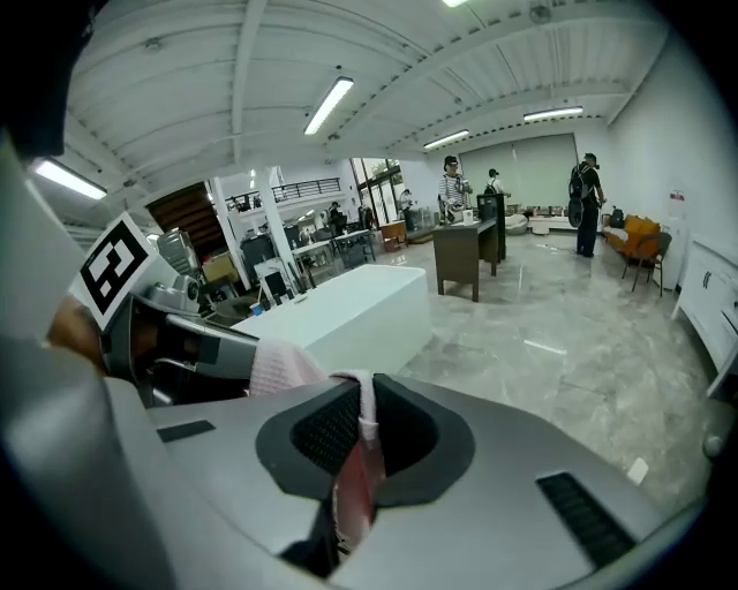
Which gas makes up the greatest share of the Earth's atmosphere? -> Nitrogen
pixel column 472, row 266 or pixel column 389, row 249 nearer to camera -> Pixel column 472, row 266, I think.
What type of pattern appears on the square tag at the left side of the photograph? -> A black-and-white blocky marker pattern
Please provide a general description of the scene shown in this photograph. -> The photograph shows a spacious indoor room with a high ceiling and bright strip lights, viewed through a wide-angle lens. Grey and black gripper equipment fills the foreground, while furniture stands across the floor beyond it. Several people are present in the background.
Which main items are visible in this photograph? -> The visible items include a gripper, a pink cloth, a white box-shaped piece of furniture, desks, chairs, a white cabinet, ceiling lights and several people.
